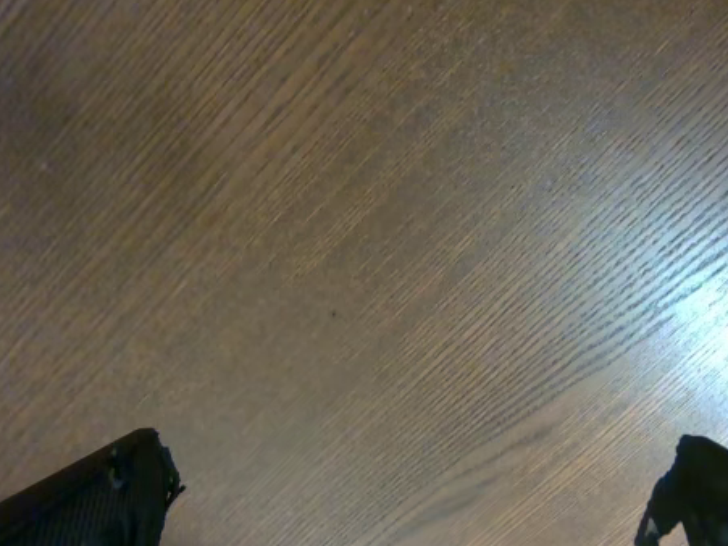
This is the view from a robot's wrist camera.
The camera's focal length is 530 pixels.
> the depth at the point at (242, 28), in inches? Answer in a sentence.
Measured from the camera, the point at (242, 28) is 7.8 inches away.
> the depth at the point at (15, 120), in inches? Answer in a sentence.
Measured from the camera, the point at (15, 120) is 8.3 inches away.
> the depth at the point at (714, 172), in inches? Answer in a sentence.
Measured from the camera, the point at (714, 172) is 8.1 inches away.
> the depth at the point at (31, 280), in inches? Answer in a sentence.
Measured from the camera, the point at (31, 280) is 9.0 inches away.
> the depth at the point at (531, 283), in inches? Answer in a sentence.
Measured from the camera, the point at (531, 283) is 8.7 inches away.
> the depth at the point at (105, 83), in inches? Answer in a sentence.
Measured from the camera, the point at (105, 83) is 8.1 inches away.
